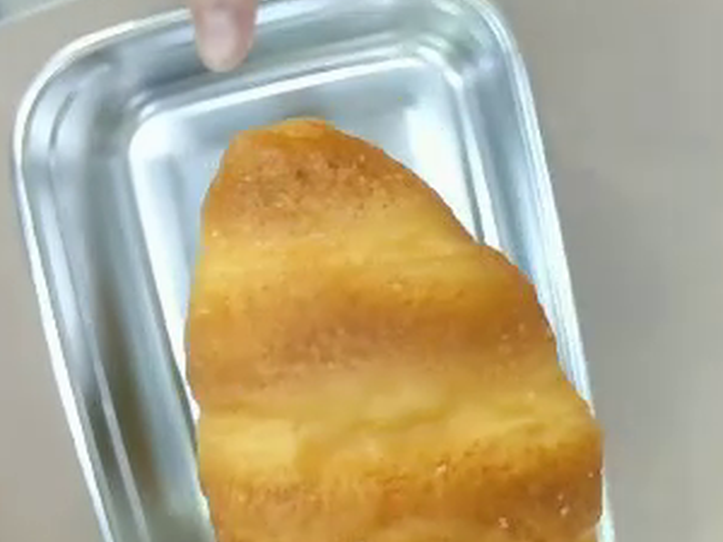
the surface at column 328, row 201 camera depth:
0.111 m
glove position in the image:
No glove in this image
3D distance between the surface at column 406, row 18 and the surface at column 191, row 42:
0.055 m
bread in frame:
1
